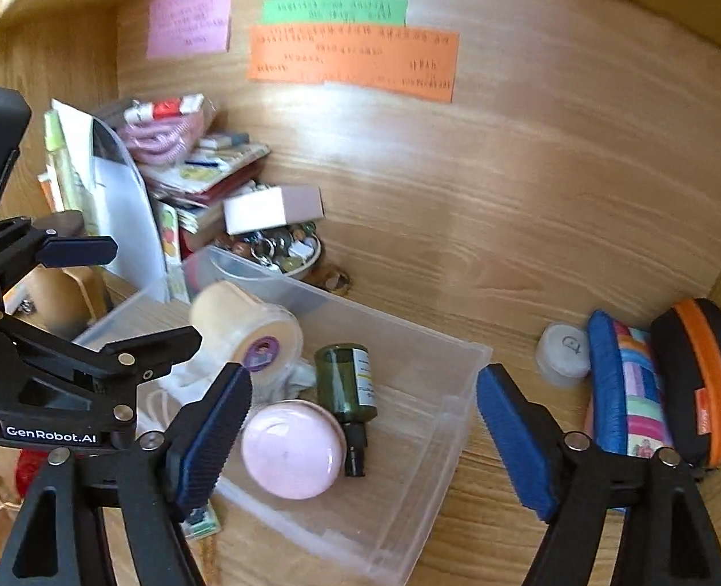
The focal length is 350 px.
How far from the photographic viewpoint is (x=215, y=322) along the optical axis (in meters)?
0.22

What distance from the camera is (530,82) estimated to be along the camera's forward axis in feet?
0.74

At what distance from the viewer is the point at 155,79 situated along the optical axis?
1.130 feet

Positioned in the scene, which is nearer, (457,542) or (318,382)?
(457,542)

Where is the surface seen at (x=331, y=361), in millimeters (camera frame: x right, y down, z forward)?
(-20, 49, 250)

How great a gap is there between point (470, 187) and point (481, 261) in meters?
0.08

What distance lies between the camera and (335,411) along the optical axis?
23.1 cm

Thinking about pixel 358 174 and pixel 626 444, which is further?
pixel 358 174

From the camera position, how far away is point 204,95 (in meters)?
0.34

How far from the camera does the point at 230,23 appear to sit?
0.908 ft

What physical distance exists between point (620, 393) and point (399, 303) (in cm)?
24.5

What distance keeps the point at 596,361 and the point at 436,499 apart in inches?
8.36

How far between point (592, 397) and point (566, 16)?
0.32m

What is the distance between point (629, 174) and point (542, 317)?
0.565ft

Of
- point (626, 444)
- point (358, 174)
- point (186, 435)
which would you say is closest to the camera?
point (186, 435)

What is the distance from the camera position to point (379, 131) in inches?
11.85

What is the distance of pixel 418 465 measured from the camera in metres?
0.24

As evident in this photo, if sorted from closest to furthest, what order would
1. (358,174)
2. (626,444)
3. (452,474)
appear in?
(452,474) < (626,444) < (358,174)

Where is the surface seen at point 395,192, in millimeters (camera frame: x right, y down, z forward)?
(33, -96, 329)

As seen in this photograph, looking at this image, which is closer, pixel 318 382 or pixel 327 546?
pixel 327 546

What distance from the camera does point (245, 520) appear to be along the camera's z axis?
192 millimetres

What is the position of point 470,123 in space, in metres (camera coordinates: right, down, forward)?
(0.094, -0.144, 0.267)

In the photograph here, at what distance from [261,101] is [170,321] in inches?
9.42
